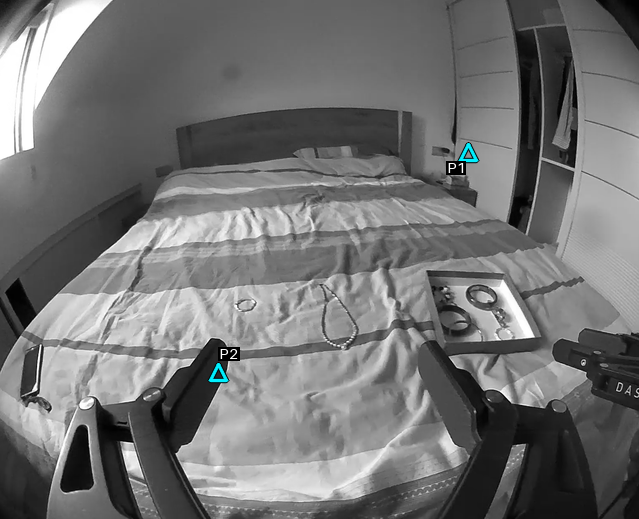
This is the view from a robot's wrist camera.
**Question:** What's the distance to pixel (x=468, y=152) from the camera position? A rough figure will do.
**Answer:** 179 centimetres

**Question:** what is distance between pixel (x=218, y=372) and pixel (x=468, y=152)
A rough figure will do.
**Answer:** 234 centimetres

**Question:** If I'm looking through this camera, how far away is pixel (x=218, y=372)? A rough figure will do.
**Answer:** 10 centimetres

